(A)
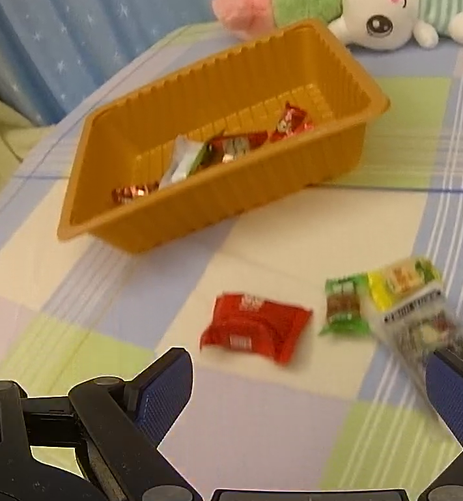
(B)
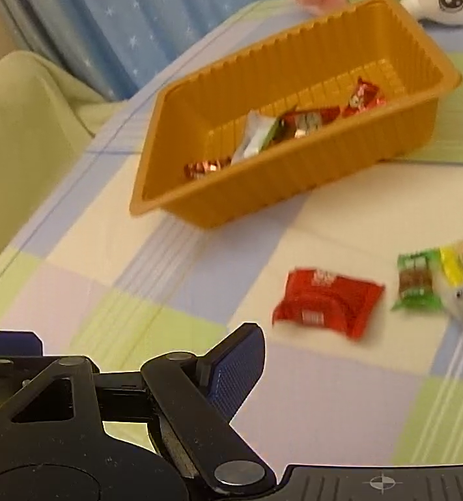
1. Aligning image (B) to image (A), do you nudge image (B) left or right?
left
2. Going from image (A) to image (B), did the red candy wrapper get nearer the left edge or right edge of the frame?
right edge
